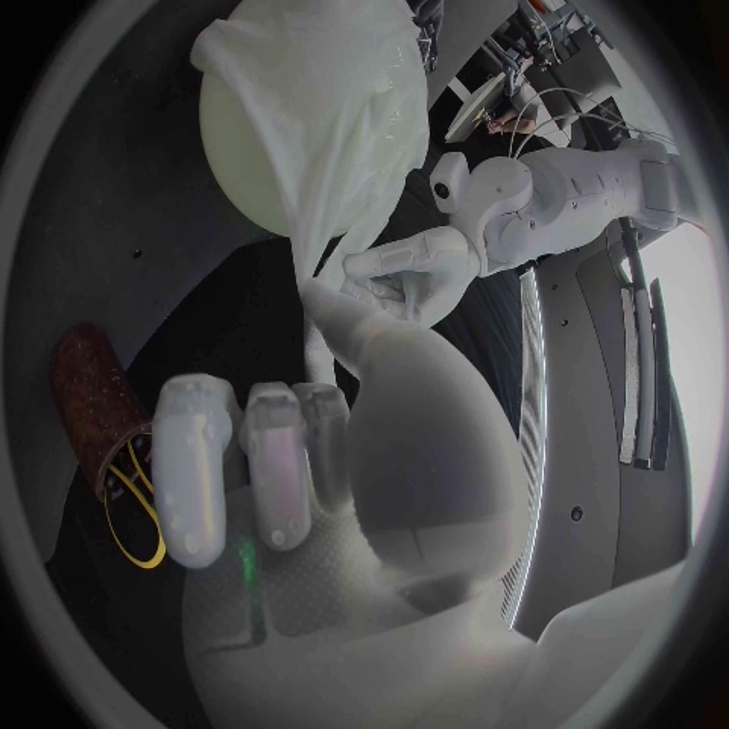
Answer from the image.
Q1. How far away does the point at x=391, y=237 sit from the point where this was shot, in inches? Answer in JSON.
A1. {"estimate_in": 37.2}

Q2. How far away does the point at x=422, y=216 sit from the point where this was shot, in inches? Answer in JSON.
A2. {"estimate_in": 47.0}

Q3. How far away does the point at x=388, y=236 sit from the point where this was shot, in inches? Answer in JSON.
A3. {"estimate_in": 36.6}

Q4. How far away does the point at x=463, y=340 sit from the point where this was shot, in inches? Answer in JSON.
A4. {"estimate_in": 41.4}

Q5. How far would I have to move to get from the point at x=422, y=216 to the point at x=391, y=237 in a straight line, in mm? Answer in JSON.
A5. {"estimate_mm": 461}

